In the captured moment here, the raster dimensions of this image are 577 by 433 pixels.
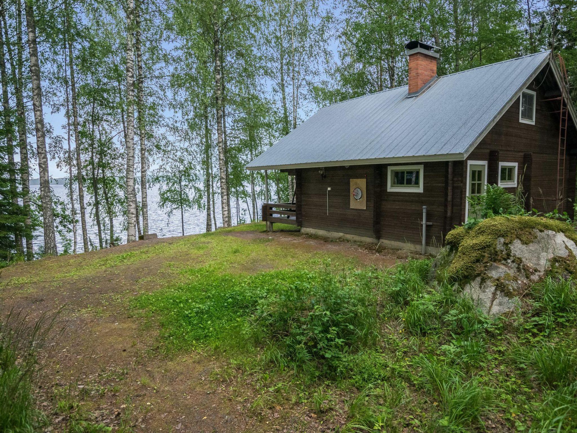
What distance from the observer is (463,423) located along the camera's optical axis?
264 centimetres

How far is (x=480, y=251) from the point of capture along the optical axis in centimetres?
439

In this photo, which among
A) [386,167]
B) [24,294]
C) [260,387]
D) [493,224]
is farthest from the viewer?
[386,167]

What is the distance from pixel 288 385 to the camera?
342cm

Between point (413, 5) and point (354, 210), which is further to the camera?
point (413, 5)

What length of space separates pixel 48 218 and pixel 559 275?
48.5ft

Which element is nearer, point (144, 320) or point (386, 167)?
point (144, 320)

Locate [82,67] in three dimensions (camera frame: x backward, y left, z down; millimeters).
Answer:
(-15953, 10013, -7268)

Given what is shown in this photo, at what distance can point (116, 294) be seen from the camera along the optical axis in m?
6.26

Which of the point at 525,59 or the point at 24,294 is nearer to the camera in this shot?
the point at 24,294

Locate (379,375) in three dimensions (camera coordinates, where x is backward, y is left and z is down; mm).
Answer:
(-3359, -935, 1632)

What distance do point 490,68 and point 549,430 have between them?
11355 millimetres

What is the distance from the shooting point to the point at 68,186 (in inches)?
806

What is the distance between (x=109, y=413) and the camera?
302 cm

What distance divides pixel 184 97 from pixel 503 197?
13.6 meters

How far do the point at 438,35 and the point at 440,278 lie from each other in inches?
764

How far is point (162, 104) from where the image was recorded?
1508cm

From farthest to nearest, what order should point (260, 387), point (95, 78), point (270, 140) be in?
point (270, 140) → point (95, 78) → point (260, 387)

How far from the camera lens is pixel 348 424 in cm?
279

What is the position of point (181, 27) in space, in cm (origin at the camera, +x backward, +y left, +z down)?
(-1254, 412, -724)

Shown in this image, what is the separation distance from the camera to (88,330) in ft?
15.4

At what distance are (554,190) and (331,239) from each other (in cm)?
816

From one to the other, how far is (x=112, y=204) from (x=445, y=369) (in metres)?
22.7
